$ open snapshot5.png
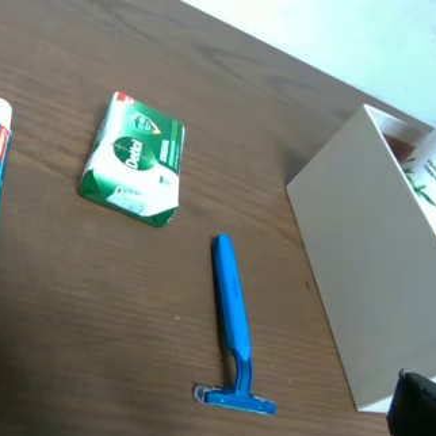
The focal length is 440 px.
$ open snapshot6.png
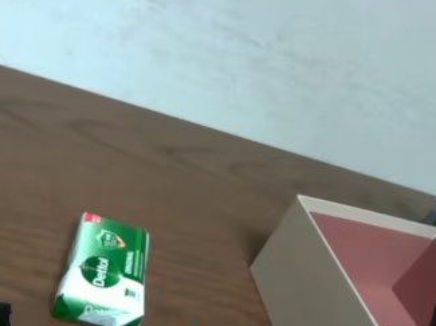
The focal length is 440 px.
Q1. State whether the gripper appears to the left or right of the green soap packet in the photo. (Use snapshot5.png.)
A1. Right

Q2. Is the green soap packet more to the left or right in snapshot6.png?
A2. Left

